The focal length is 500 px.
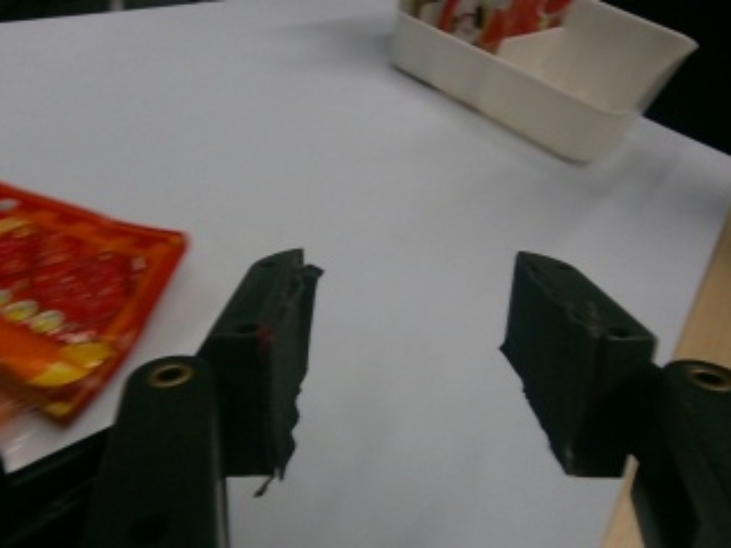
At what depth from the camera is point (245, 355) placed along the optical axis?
73mm

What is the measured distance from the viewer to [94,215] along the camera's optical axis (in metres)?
0.220

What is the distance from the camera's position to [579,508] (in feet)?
0.634

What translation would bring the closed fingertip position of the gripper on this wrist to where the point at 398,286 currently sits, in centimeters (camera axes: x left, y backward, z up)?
(-0.8, -14.7, 0.1)

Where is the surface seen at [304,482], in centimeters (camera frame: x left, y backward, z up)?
(2.2, -17.6, -7.5)

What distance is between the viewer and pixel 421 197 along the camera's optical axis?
325mm

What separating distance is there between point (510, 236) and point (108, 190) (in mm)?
237

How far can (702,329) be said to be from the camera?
320 mm

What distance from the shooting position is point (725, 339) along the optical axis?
317 millimetres

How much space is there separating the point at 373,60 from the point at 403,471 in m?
0.401

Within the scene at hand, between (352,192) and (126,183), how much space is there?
13.0 cm

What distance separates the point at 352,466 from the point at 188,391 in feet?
0.436

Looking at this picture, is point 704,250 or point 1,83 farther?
point 704,250

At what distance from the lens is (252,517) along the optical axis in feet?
0.538

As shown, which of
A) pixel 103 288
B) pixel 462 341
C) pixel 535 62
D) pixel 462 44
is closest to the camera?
pixel 103 288

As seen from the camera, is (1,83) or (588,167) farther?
(588,167)

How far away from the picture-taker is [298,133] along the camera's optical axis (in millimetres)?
349

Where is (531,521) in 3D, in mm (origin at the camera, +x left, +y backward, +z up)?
(-62, -185, -93)

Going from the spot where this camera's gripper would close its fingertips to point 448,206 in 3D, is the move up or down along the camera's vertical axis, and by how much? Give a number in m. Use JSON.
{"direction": "up", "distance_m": 0.052}

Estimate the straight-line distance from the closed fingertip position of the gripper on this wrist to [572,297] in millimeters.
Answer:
39

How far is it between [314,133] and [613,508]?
28.4 cm

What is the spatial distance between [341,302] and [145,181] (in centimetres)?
13.2

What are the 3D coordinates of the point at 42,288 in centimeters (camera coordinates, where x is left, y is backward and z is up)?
(12.8, -19.5, -0.6)

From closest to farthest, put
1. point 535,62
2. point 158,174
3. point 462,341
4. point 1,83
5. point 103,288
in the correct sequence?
1. point 103,288
2. point 462,341
3. point 158,174
4. point 1,83
5. point 535,62

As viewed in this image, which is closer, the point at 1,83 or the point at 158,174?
the point at 158,174

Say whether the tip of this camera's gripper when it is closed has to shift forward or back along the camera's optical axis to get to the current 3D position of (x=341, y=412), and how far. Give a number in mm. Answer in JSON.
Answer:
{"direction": "forward", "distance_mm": 87}

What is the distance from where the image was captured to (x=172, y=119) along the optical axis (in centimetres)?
32.6
